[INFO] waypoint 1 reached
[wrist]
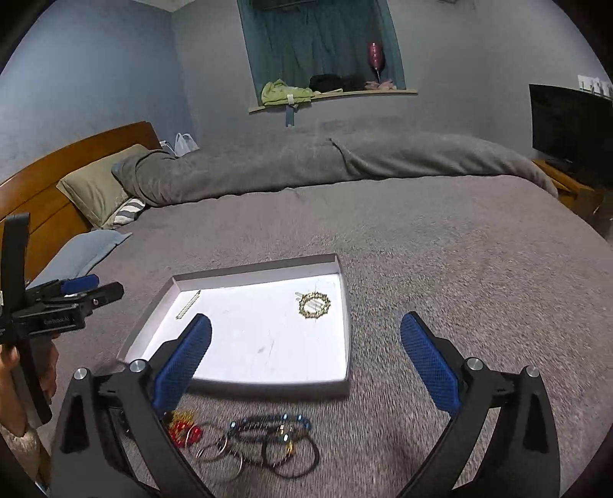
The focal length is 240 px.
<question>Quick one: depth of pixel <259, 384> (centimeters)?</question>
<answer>17.8 centimeters</answer>
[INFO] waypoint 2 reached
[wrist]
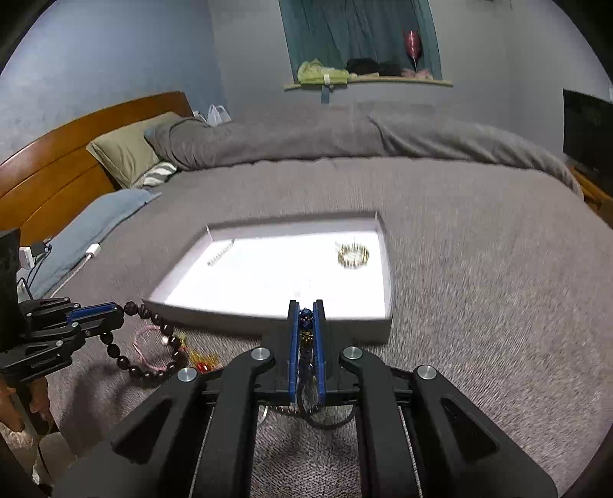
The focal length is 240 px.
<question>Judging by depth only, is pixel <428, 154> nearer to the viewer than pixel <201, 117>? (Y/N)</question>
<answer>Y</answer>
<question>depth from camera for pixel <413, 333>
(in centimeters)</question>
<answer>19.1 centimeters</answer>
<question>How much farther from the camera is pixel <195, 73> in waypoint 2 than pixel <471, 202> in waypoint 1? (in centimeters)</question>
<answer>108.1 centimeters</answer>
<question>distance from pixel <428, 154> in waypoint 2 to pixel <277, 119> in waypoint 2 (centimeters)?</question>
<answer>84.9 centimeters</answer>
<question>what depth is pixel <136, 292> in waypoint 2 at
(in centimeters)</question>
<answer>32.4 centimeters</answer>
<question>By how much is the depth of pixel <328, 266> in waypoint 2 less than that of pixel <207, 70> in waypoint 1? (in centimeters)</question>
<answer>142.9 centimeters</answer>
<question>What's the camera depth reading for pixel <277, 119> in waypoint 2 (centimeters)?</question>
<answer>112.2 centimeters</answer>
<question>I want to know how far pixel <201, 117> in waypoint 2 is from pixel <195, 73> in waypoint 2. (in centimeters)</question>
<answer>51.1 centimeters</answer>
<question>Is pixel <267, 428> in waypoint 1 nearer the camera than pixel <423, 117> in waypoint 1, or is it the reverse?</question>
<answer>pixel <267, 428> in waypoint 1</answer>
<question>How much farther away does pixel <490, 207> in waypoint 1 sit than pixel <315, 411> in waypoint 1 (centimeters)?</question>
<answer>22.5 centimeters</answer>
